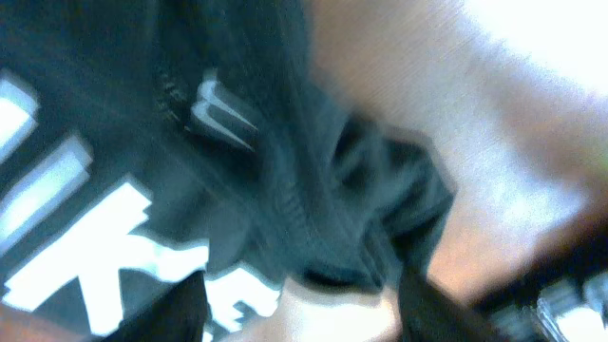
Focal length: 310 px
Estimate the distance from the camera to point (383,153). (in centimeters) A rough figure will do. Number only.
Answer: 15
Relative to the camera, is point (91,115) farther off than point (511,206)? Write 1 for yes and 0 for no.
Answer: 0
How far into the scene is point (218,184), counting from the camera, in centimeters? A rough figure will do. Number only.
Answer: 13
Which is the more distant of point (208,76) and point (484,264)?
Answer: point (484,264)
What is the true 3D distance from point (383,153) to point (208,76), in centimeters? A rough figure will do. Number only.
Answer: 9
Estimate the real-world distance between point (484,264) and point (511,206). (in centimeters) A rough figure will do. Number only.
Answer: 6
What distance separates point (218,184) from point (85,22), in centimeters? A rough figure will do. Number only.
Answer: 8
What distance separates point (85,22) from the camera, in centimeters? A rough figure will do. Number only.
Answer: 11
